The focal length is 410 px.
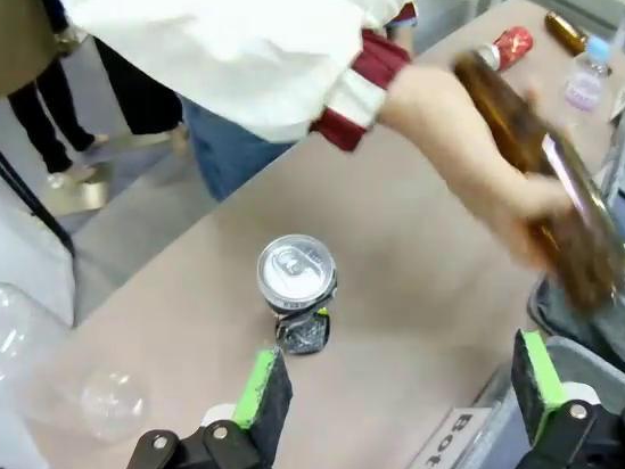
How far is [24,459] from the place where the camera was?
0.887m

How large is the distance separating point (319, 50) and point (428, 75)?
72 mm

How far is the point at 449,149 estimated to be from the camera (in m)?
0.237

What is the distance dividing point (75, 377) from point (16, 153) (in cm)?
226.0

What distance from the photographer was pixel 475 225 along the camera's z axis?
449mm

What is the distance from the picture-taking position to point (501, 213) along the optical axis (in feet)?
0.756

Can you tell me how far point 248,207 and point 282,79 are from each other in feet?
0.801

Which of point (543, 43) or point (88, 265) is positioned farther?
point (88, 265)

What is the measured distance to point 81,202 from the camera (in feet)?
5.330

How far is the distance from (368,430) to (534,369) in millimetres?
276

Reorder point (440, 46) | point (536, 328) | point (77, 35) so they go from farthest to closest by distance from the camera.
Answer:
point (77, 35)
point (440, 46)
point (536, 328)

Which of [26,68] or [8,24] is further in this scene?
[26,68]

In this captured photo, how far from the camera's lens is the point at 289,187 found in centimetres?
49.0

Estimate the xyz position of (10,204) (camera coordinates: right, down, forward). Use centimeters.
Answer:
(-105.3, -10.8, 116.5)

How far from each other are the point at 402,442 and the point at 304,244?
20.2 centimetres

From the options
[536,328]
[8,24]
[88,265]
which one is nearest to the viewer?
[536,328]

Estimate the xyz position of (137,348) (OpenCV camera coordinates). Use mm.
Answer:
(-183, 118, 393)

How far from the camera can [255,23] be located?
0.780ft

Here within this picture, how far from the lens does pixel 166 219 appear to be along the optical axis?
1.545 metres

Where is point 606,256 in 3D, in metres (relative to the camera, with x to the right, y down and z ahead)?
(0.175, 0.013, 0.203)

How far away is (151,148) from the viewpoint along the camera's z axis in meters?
1.768

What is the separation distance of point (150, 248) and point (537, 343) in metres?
1.529
